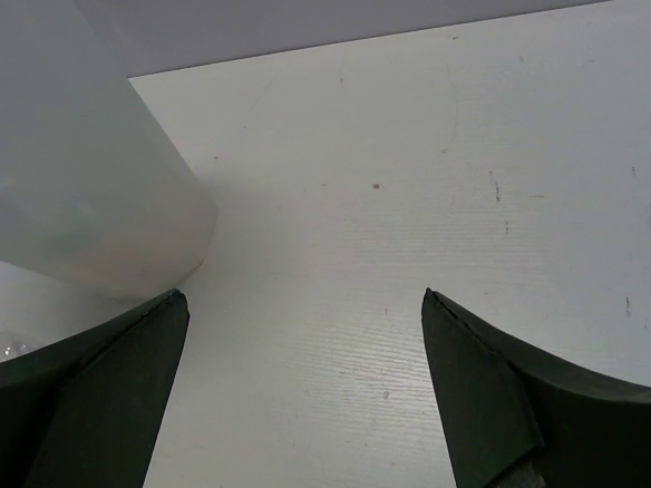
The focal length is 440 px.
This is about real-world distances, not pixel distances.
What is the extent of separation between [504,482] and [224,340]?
0.35 metres

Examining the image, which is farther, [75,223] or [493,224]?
[493,224]

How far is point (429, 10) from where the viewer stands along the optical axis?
1.607 feet

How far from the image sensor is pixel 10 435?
0.214 feet

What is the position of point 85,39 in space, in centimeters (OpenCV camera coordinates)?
(-16.4, -14.0, 29.7)

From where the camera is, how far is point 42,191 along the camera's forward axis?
0.30 meters

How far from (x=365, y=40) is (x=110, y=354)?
0.52 meters

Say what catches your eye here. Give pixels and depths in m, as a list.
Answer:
- bin (67, 179): 0.304 m

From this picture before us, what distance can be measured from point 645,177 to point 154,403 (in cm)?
39.4

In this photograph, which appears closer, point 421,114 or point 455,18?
point 421,114

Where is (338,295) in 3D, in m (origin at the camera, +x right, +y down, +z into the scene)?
(0.011, 0.046, 0.387)

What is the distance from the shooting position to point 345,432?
33.2 cm

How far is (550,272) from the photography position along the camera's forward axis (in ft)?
1.11

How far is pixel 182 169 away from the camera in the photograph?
0.41m

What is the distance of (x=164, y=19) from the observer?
22.06 inches

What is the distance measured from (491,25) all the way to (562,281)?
0.30 meters

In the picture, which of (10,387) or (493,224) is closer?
(10,387)

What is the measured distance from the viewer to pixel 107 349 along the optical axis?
0.309 ft
